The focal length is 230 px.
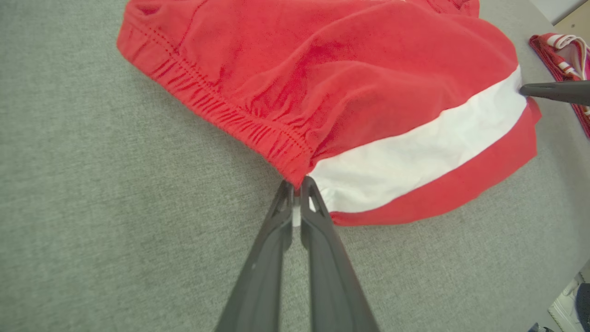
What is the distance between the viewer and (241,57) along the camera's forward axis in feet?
0.426

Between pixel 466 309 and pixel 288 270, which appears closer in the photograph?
pixel 288 270

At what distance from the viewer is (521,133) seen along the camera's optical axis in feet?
0.649

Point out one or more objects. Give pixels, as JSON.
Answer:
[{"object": "elastic band", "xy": [221, 115]}]

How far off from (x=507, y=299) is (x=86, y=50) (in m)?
0.325

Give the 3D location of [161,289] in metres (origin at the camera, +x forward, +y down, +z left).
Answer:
(0.098, 0.057, 0.059)

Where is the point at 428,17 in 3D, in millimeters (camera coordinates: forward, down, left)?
(158, -104, -98)

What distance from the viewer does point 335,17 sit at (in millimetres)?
144

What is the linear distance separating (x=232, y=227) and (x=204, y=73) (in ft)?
0.274

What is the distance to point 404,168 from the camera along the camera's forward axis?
0.147m

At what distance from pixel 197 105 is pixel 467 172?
192mm

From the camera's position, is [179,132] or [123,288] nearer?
[123,288]

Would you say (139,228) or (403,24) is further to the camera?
(403,24)

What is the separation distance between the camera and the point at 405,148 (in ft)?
0.485

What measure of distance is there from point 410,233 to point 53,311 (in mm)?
182

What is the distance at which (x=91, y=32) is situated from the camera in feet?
0.426

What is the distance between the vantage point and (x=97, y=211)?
100 mm

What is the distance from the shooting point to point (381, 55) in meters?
0.152
